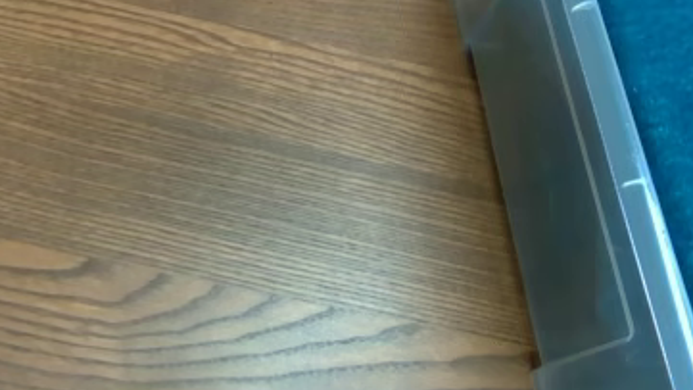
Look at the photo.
Please tell me the depth of pixel column 313, row 31 as seen from the camera.
(1) 40.0 cm (2) 18.6 cm
1
Please tell me the depth of pixel column 310, row 154 as seen from the camera.
(1) 24.2 cm (2) 37.0 cm (3) 15.8 cm
2
Please tell me the depth of pixel column 217, row 129 as seen from the camera.
(1) 36.2 cm (2) 20.2 cm
1
